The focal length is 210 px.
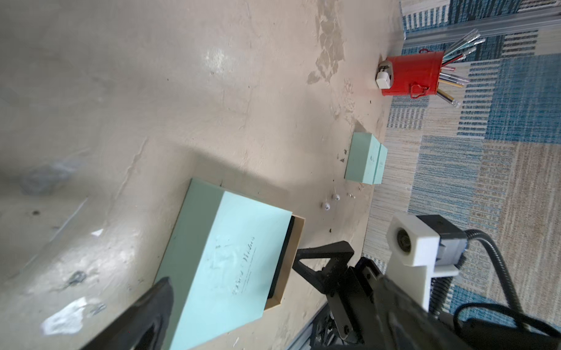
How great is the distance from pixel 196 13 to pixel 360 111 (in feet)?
1.180

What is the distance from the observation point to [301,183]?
0.267 m

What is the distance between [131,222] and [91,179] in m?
0.030

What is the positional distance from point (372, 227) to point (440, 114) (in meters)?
0.390

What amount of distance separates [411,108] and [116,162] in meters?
0.780

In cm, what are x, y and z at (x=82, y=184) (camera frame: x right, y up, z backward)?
(-9.3, -0.4, -9.5)

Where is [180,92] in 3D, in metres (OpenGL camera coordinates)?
(-0.061, 0.047, -0.123)

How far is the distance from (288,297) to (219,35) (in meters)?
0.301

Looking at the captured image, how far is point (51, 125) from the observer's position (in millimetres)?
83

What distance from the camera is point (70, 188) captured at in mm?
92

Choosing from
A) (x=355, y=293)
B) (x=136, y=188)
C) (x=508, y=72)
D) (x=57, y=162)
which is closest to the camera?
(x=57, y=162)

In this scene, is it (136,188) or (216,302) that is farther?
(216,302)

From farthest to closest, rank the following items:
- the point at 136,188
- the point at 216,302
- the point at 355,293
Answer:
the point at 355,293
the point at 216,302
the point at 136,188

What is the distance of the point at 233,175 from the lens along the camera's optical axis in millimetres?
171

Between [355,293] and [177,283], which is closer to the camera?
[177,283]

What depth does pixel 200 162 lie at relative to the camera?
0.471 feet

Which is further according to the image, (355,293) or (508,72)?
(508,72)

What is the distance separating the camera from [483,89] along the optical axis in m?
0.582

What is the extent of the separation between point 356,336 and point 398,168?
22.85 inches

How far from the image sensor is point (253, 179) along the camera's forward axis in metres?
0.192

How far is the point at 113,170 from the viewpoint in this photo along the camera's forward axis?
0.103 m

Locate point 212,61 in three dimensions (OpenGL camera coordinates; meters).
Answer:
(-0.047, 0.072, -0.136)

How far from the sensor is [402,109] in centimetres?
67.9
